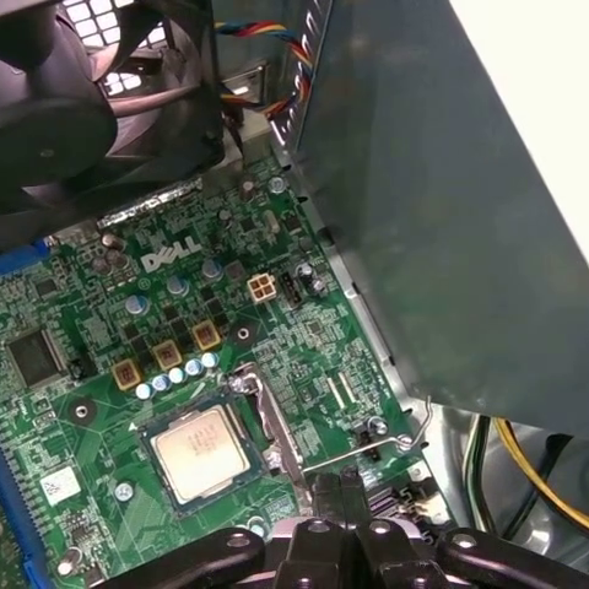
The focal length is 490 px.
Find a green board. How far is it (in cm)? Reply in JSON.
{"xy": [307, 346], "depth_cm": 22.1}
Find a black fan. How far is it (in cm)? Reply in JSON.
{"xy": [30, 153], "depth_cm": 11.9}
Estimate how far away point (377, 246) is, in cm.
18.6
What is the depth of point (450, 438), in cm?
23.3
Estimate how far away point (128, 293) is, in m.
0.213
